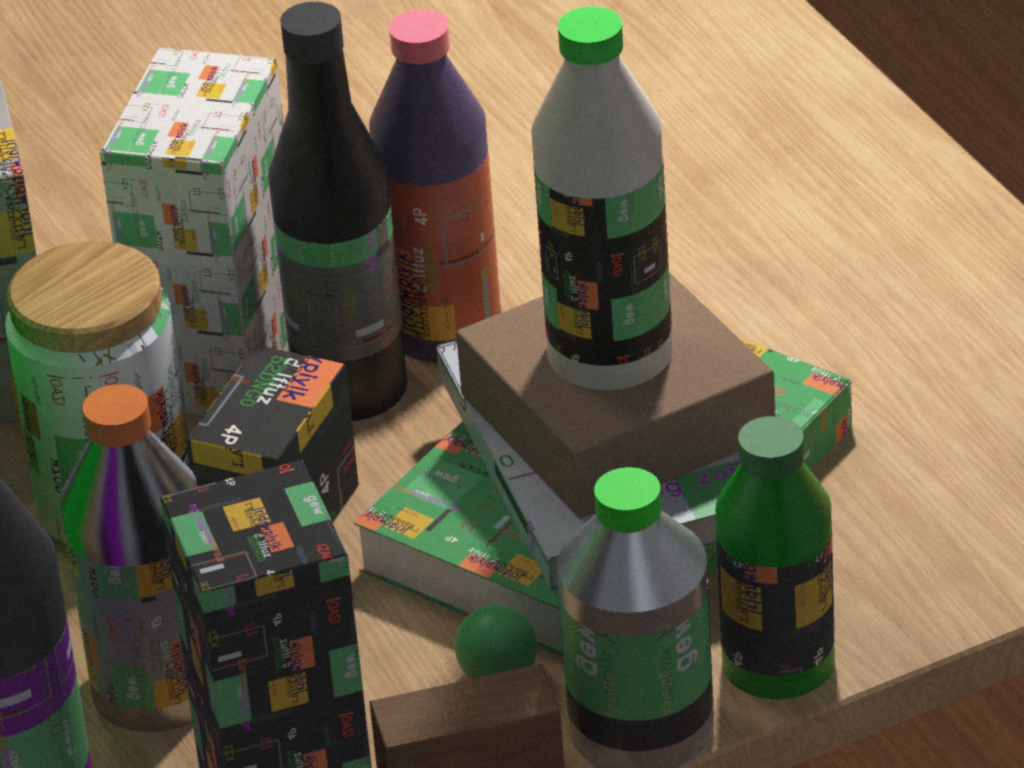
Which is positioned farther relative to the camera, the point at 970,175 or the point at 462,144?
the point at 970,175

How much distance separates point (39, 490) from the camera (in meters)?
2.226

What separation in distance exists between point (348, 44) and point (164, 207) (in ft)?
1.213

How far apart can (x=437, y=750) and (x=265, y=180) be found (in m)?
0.378

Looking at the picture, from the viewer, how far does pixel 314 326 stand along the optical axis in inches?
89.37

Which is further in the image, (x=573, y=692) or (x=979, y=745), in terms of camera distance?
(x=979, y=745)

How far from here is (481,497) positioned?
2.201 meters

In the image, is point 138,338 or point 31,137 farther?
point 31,137

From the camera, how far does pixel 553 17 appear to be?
2587 millimetres

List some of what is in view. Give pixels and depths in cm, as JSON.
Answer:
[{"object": "bottle", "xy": [601, 213], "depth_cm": 209.6}]

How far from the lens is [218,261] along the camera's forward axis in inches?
88.48

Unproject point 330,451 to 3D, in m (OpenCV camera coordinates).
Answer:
(-0.091, 0.034, 2.219)

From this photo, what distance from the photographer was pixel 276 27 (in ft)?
8.521

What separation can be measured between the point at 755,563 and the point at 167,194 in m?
0.373

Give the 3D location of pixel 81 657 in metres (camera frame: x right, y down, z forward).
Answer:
(-0.210, 0.134, 2.174)

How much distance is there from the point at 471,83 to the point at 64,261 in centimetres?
41.7

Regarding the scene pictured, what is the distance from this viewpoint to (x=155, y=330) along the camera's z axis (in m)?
2.170

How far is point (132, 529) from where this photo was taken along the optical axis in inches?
80.81
